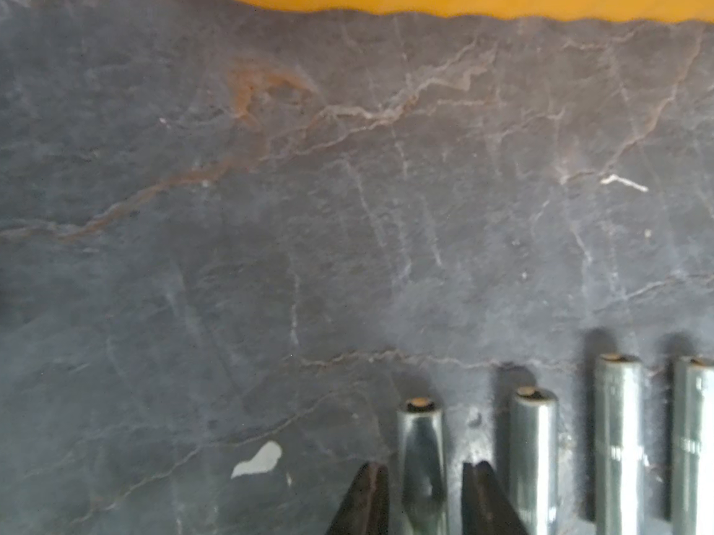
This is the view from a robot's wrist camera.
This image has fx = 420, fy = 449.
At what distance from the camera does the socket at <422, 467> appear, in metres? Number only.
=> 0.099
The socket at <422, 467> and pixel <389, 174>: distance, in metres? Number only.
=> 0.066
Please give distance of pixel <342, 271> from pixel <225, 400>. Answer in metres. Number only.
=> 0.039
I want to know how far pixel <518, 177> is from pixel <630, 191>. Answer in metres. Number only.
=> 0.034
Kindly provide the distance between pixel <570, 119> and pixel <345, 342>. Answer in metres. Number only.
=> 0.082
